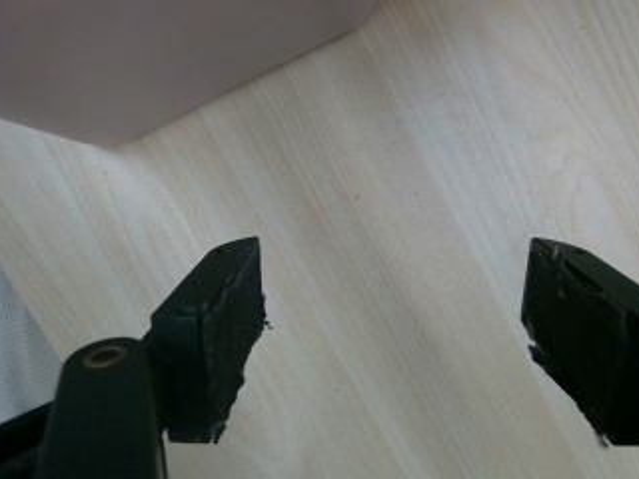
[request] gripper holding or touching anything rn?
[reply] nothing between the jaws
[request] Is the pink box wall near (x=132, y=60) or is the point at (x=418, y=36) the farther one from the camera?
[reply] Looking at the pink box wall near (x=132, y=60) and the point at (x=418, y=36), the one further back is the point at (x=418, y=36).
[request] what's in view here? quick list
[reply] A plain greyish-pink box-like object, a light wood-grain surface, a bit of pale grey textured material and the black gripper jaws.
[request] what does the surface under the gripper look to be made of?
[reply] light wood or wood-effect laminate
